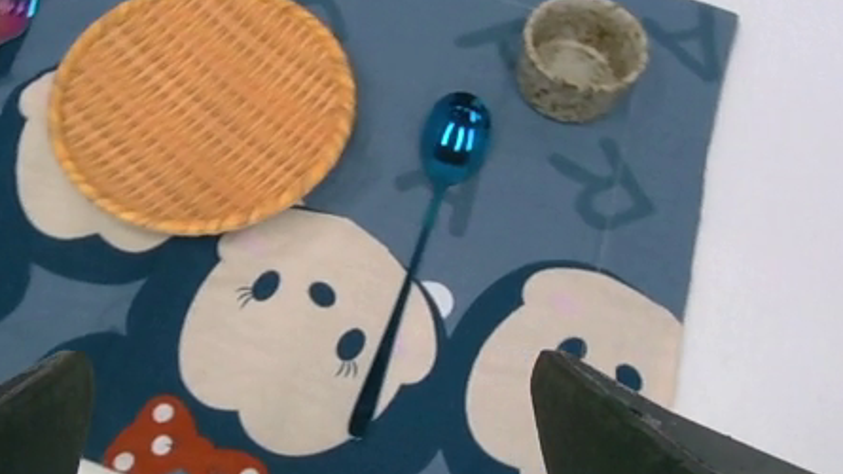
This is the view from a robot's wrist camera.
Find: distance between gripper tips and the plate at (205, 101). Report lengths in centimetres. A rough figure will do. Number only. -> 33
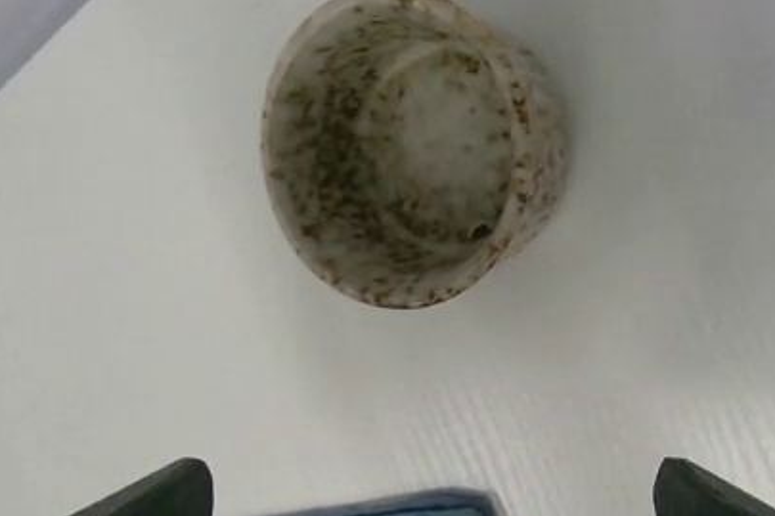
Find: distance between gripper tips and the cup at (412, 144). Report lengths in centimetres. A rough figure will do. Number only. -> 10
